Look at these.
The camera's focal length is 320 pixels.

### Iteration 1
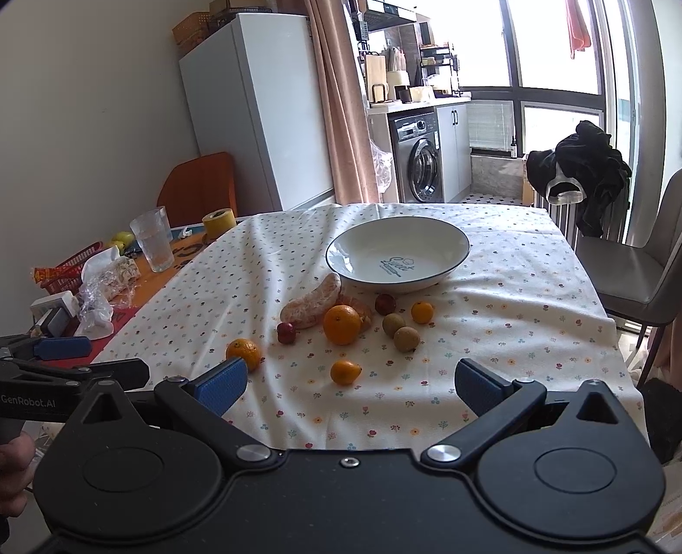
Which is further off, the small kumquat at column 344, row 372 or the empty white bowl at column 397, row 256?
The empty white bowl.

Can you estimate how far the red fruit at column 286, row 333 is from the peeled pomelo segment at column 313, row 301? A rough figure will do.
5 cm.

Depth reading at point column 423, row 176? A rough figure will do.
208 cm.


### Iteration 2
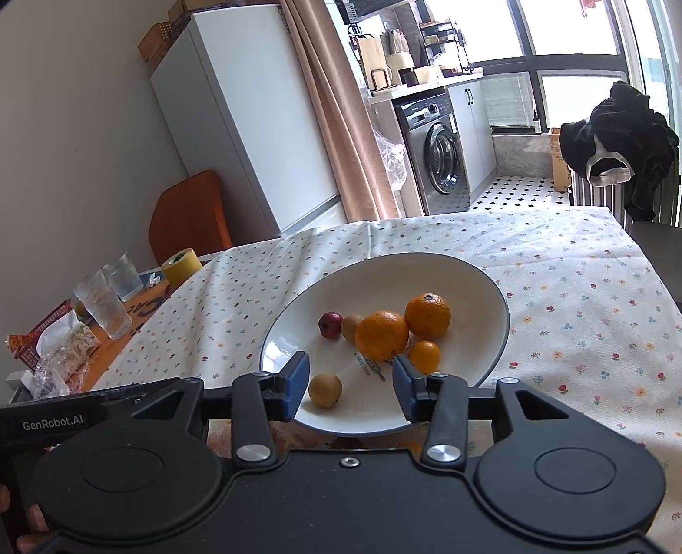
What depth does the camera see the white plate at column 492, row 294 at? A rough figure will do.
24 cm.

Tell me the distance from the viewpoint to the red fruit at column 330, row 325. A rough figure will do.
30 cm.

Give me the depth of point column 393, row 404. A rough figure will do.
23 cm.

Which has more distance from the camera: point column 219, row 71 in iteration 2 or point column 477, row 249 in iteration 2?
Point column 219, row 71 in iteration 2.


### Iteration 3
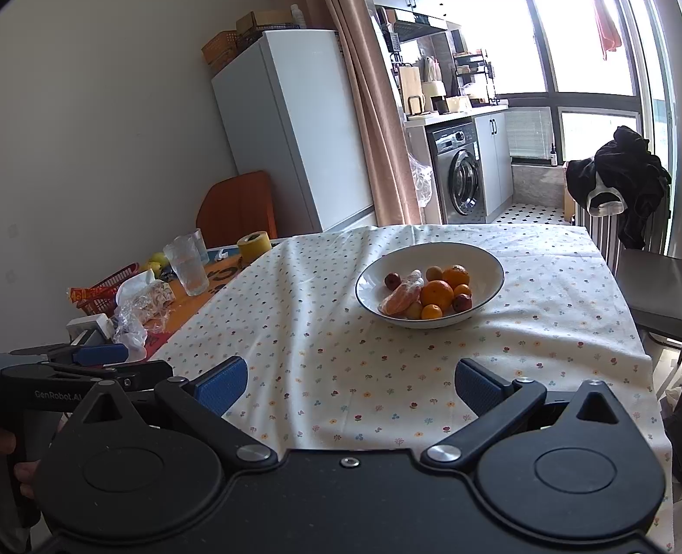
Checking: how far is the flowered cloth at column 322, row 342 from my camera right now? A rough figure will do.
43 cm.

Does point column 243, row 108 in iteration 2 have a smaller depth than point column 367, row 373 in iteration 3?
No.

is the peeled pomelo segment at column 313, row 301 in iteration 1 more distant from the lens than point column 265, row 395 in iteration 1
Yes.

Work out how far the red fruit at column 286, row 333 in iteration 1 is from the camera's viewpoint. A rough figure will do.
37 cm.

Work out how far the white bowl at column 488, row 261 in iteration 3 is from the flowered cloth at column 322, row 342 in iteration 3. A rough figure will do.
27 cm.

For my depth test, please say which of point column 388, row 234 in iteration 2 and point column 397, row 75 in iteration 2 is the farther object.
Point column 397, row 75 in iteration 2.

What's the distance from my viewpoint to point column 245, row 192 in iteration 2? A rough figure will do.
110 cm.

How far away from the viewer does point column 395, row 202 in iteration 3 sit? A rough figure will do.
148 cm.

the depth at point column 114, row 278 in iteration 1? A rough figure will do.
58 cm.

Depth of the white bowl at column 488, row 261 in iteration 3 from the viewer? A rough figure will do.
44 cm.

